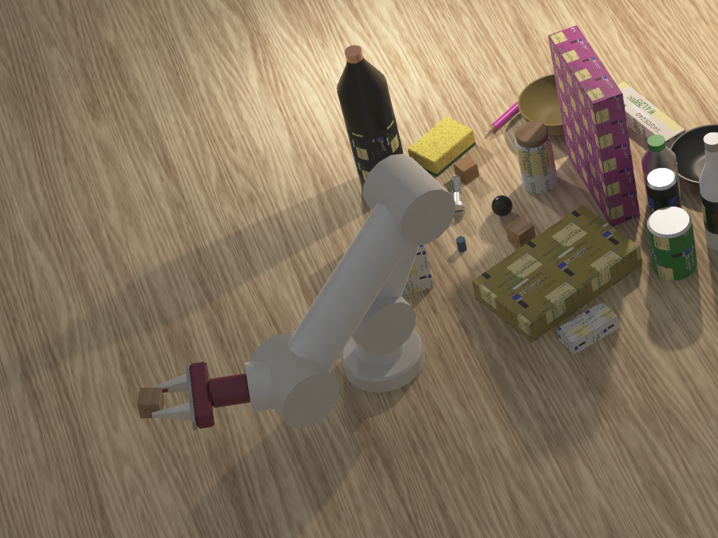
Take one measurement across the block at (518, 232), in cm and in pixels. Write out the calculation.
Real span ≈ 5.1 cm
Edges: (508, 240), (531, 223)
Span in pixels = √((531 - 508)² + (240 - 223)²) = 29 px
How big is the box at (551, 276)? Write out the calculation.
Real span ≈ 25.4 cm
Edges: (497, 315), (616, 230)
Span in pixels = √((616 - 497)² + (315 - 230)²) = 146 px
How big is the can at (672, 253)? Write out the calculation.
Real span ≈ 12.6 cm
Edges: (667, 206), (676, 280)
Span in pixels = √((676 - 667)² + (280 - 206)²) = 75 px
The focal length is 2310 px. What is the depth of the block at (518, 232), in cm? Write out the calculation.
Depth = focal length × real span / span in pixels = 2310 × 5.1 / 29 = 406.2 cm
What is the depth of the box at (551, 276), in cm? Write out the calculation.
Depth = focal length × real span / span in pixels = 2310 × 25.4 / 146 = 401.9 cm
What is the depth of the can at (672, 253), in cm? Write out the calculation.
Depth = focal length × real span / span in pixels = 2310 × 12.6 / 75 = 388.1 cm
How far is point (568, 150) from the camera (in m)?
4.112
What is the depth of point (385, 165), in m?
3.668
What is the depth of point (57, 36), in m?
4.669
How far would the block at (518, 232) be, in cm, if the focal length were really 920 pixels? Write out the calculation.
Depth = focal length × real span / span in pixels = 920 × 5.1 / 29 = 161.8 cm
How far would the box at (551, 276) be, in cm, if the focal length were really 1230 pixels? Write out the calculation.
Depth = focal length × real span / span in pixels = 1230 × 25.4 / 146 = 214.0 cm
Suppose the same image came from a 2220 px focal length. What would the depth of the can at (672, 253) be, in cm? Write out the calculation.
Depth = focal length × real span / span in pixels = 2220 × 12.6 / 75 = 373.0 cm
